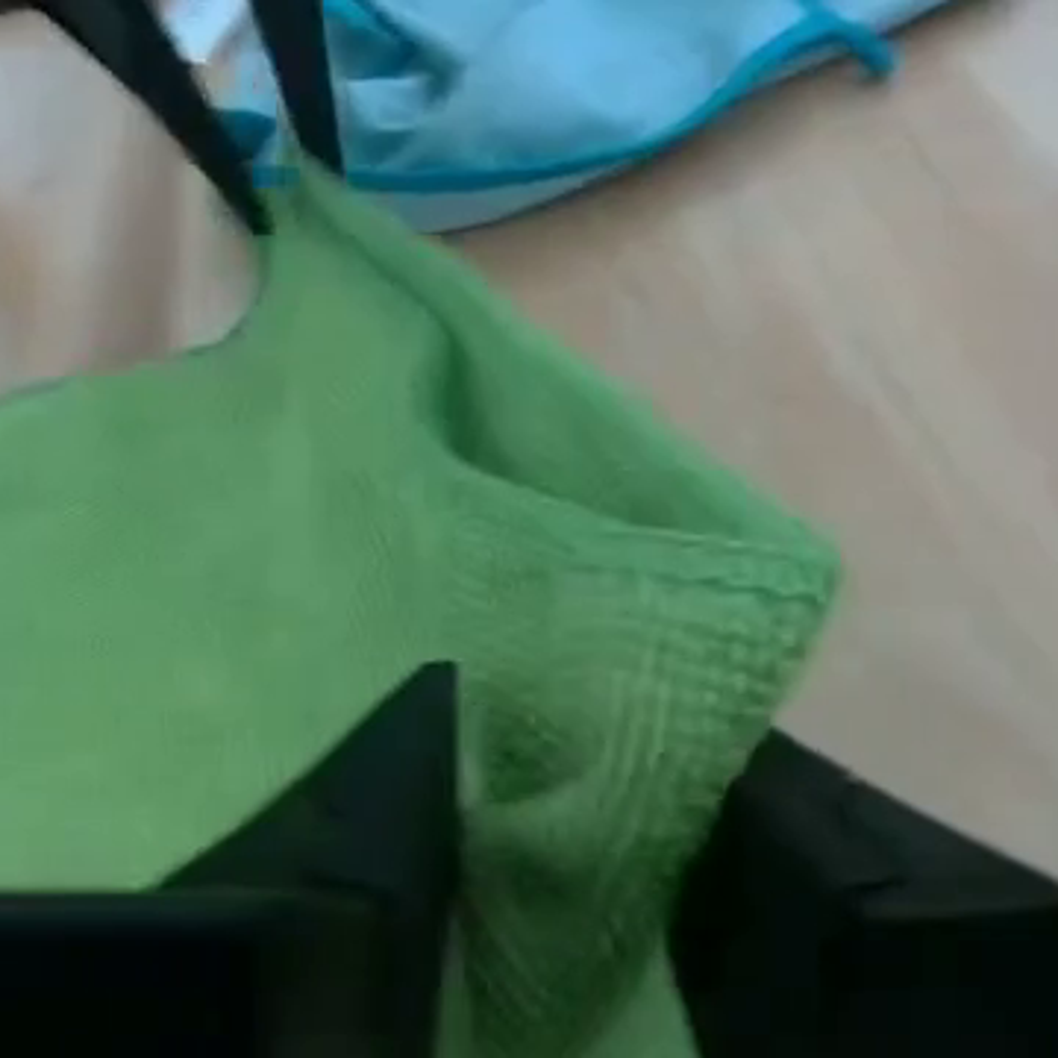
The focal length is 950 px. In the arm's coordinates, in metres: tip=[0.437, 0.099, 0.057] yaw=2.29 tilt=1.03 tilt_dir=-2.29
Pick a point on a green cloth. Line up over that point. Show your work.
Green cloth: pixel (195, 539)
Going straight down, the gripper lands at: (590, 872)
Offset right in the image ≈ -0.076 m
Offset up in the image ≈ 0.070 m
Image right, in the arm's axes = (cos(yaw), sin(yaw)) = (cos(2.29), sin(2.29)) = (-0.659, 0.752)
Image up, in the arm's axes = (-sin(yaw), cos(yaw)) = (-0.752, -0.659)
Move = offset right × image right + offset up × image up = -0.076 × (-0.659, 0.752) + 0.070 × (-0.752, -0.659) = (-0.003, -0.103) m
Goal = tip + move = (0.437, 0.099) + (-0.003, -0.103) = (0.434, -0.004) m
Length of the move = √((-0.003)² + (-0.103)²) = 0.103 m
Lined up to begin with (within 0.02 m)? 0.103 ≥ 0.02, so no
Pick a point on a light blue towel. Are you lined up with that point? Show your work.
Light blue towel: pixel (509, 98)
Going straight down, the gripper lands at: (590, 872)
Offset right in the image ≈ -0.001 m
Offset up in the image ≈ 0.200 m
Image right, in the arm's axes = (cos(yaw), sin(yaw)) = (cos(2.29), sin(2.29)) = (-0.659, 0.752)
Image up, in the arm's axes = (-sin(yaw), cos(yaw)) = (-0.752, -0.659)
Move = offset right × image right + offset up × image up = -0.001 × (-0.659, 0.752) + 0.200 × (-0.752, -0.659) = (-0.150, -0.133) m
Goal = tip + move = (0.437, 0.099) + (-0.150, -0.133) = (0.287, -0.034) m
Length of the move = √((-0.150)² + (-0.133)²) = 0.200 m
Lined up (within 0.02 m)? 0.200 ≥ 0.02, so no
